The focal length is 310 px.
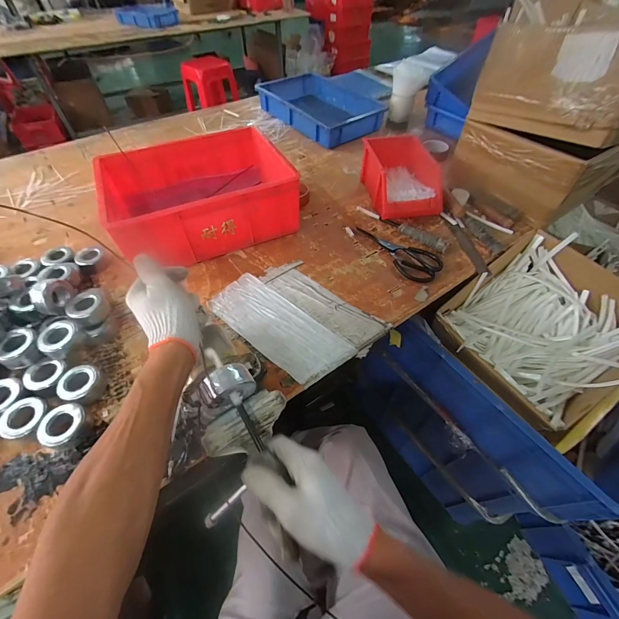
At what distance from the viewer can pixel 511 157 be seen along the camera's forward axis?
0.747 m

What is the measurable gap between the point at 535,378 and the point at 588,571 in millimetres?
631

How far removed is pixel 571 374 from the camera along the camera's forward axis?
687 millimetres

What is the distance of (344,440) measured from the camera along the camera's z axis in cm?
62.1

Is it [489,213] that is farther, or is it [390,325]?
[489,213]

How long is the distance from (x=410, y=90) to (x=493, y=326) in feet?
2.824

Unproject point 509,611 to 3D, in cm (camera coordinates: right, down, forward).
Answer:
(18.9, 28.6, 29.0)

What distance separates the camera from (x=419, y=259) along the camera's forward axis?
2.315 feet

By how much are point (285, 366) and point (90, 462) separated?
318 mm

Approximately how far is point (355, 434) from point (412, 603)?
1.124 feet

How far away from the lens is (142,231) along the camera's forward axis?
0.597m

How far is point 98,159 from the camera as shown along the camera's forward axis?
0.715m

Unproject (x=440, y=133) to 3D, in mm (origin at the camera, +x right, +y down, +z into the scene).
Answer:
(467, -625, 1089)

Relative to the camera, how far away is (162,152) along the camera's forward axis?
776mm

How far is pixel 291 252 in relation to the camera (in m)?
0.733

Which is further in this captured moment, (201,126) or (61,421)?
(201,126)

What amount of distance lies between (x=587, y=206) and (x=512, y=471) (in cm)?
121.9

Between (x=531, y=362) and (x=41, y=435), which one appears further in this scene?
(x=531, y=362)

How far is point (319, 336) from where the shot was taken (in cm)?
58.3

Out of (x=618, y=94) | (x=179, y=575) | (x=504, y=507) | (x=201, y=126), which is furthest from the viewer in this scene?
(x=201, y=126)

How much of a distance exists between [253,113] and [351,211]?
2.404ft

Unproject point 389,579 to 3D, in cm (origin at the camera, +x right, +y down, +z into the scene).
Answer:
(7.8, 26.1, 29.6)

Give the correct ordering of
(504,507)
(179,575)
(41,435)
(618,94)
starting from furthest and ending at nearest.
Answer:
(179,575), (504,507), (618,94), (41,435)
